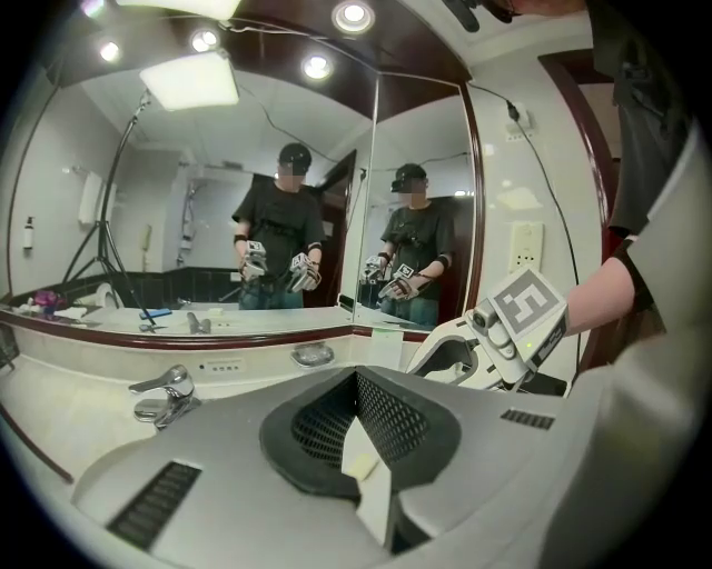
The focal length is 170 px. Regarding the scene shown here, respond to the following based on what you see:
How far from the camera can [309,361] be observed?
372 mm

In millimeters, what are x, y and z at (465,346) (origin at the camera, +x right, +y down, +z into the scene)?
(138, 79, 178)

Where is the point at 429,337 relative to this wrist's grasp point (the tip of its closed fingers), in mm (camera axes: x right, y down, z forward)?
(97, 23, 105)

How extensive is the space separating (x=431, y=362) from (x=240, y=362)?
412mm

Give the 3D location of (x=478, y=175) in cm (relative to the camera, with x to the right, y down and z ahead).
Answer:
(41.4, -35.7, 42.4)

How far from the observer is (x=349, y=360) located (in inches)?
20.52

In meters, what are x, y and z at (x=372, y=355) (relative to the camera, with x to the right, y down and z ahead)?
(0.053, 0.214, 0.468)

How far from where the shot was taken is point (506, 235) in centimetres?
38.2

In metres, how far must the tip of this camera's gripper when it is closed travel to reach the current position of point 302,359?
0.325

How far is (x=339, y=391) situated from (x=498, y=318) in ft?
0.589

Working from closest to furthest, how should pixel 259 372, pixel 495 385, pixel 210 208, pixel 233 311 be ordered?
pixel 495 385
pixel 259 372
pixel 233 311
pixel 210 208

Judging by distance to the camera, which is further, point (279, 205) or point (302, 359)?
point (279, 205)

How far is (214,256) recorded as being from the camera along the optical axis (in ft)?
5.958

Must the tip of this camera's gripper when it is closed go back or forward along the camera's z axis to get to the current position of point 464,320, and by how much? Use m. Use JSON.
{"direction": "forward", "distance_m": 0.085}

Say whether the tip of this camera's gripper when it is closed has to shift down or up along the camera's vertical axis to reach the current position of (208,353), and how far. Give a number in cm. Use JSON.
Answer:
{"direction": "down", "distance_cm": 11.1}

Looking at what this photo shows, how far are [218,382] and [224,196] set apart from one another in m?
2.358

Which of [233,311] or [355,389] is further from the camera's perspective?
[233,311]

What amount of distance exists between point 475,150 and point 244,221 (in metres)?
1.122

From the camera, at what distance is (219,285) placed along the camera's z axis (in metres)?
1.943

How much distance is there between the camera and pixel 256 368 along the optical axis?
0.363 m

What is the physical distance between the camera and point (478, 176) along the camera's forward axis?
42.5 centimetres

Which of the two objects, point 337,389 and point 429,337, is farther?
point 429,337

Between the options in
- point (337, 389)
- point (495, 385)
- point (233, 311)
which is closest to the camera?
point (337, 389)

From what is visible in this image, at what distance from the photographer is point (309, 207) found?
981 mm

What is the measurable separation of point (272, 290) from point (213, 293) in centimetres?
172.8

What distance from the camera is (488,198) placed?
416 mm

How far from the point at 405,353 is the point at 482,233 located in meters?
0.451
